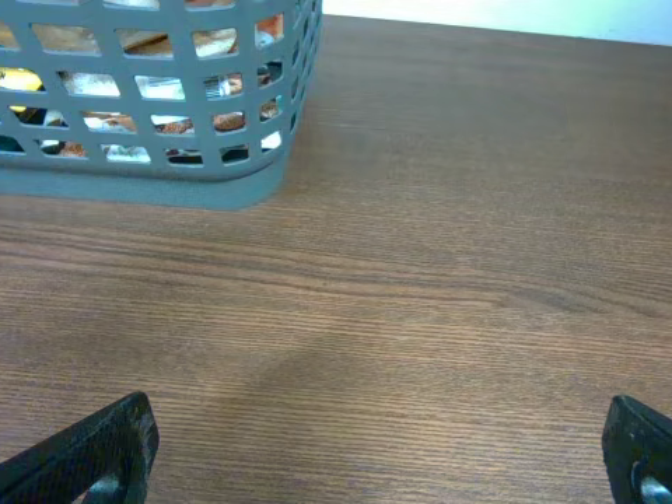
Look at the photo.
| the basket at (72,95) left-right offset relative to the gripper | left: 162mm |
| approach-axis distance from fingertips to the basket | 173mm |
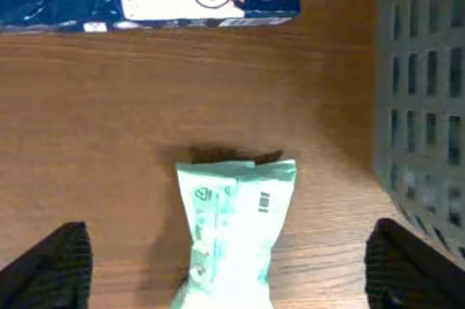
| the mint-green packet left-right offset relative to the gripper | right: 1mm |
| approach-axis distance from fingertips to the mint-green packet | 165mm |
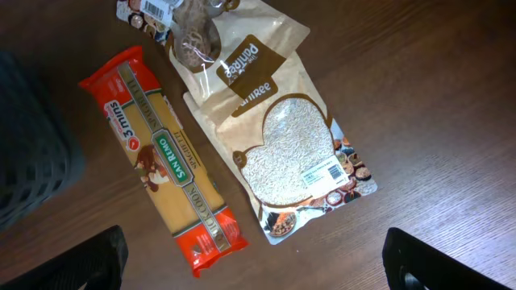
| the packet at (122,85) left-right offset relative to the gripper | left: 176mm |
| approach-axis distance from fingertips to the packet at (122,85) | 270mm |
